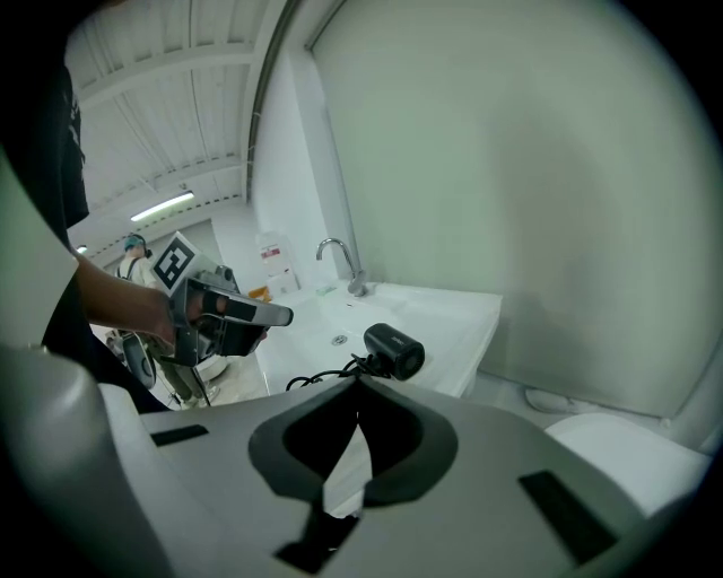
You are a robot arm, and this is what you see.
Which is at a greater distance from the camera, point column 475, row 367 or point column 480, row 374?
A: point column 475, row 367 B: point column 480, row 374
B
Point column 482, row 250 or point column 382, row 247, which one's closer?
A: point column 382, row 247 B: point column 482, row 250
B
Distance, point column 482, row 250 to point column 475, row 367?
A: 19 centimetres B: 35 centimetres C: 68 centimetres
B
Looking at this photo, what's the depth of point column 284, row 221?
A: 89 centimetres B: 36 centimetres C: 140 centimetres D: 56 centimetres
C
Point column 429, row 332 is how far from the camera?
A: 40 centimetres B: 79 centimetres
A
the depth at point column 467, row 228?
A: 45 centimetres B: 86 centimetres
A
